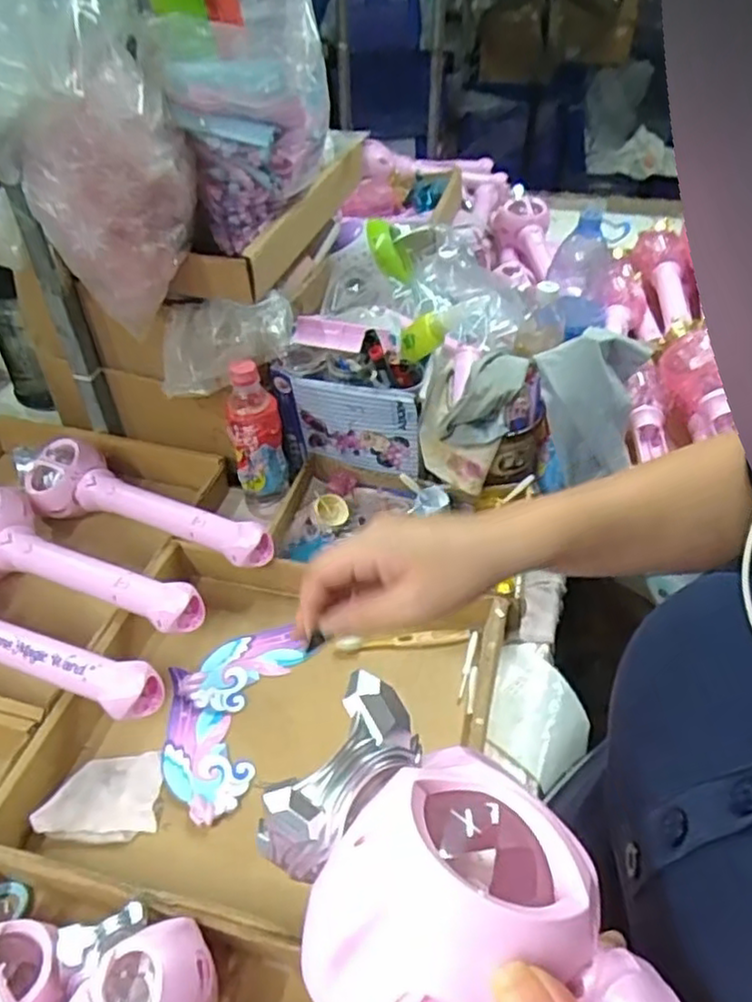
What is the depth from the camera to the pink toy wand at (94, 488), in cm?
80.6
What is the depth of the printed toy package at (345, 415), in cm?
84.8
